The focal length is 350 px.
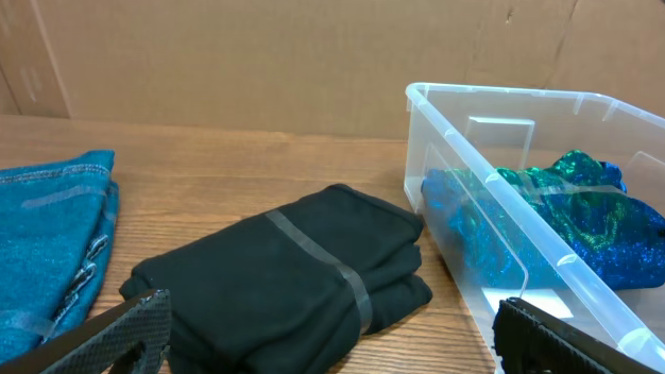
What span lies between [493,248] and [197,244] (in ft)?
0.77

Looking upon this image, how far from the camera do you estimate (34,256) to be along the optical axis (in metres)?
0.26

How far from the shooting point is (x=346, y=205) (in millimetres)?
371

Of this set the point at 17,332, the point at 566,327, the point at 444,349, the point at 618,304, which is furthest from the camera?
the point at 444,349

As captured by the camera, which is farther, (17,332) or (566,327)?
(17,332)

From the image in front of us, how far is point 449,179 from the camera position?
32.2 cm

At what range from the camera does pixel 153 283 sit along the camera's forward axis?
0.25 metres

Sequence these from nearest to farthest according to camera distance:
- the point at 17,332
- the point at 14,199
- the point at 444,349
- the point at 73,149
the point at 17,332, the point at 444,349, the point at 14,199, the point at 73,149

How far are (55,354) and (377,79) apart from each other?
1.857ft

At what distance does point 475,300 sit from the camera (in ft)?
0.96

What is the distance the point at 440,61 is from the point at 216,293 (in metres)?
0.50

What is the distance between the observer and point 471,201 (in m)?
0.28

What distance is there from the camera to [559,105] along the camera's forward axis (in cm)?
44.6

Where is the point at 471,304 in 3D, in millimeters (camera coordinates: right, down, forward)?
(122, 103, 301)

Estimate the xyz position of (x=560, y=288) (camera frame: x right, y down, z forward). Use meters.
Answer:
(0.125, 0.056, 0.186)

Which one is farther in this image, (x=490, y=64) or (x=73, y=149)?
(x=490, y=64)

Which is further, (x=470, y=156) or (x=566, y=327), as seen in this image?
(x=470, y=156)

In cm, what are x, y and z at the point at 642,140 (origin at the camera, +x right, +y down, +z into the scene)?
(35.6, -5.3, 39.0)

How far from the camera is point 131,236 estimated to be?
0.36m

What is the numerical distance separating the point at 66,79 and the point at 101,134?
0.12 m

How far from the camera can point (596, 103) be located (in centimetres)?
43.8

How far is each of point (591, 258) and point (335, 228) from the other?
0.754ft

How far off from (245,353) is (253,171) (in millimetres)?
316
